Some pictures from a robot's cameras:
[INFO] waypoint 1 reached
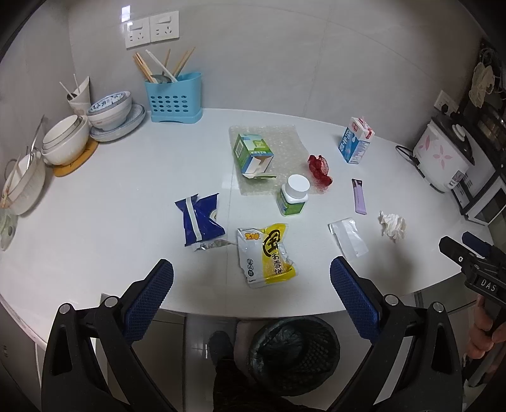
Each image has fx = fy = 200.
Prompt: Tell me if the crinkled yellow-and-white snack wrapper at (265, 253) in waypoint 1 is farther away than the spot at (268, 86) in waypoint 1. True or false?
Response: false

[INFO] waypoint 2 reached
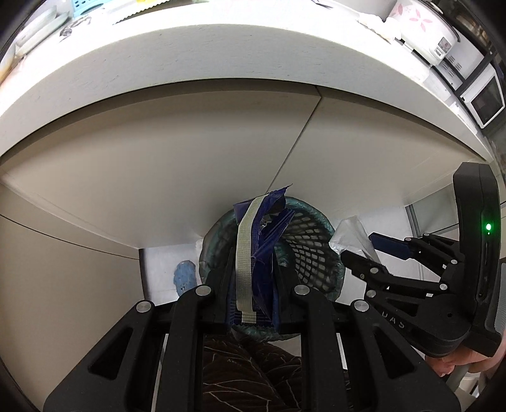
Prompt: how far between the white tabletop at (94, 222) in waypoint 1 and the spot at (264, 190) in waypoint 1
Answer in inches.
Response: Roughly 14 inches.

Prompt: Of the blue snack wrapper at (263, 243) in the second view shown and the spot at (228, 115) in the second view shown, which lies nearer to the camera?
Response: The blue snack wrapper at (263, 243) in the second view shown is the nearer one.

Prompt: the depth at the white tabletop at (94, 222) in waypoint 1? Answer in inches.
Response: 11 inches from the camera.

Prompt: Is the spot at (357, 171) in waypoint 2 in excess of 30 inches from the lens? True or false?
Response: false

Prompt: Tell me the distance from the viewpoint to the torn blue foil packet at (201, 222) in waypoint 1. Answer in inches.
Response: About 11 inches.

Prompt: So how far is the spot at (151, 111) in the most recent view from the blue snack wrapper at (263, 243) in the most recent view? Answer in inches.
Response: approx 5 inches

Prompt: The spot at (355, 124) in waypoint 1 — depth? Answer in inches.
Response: Its depth is about 16 inches.

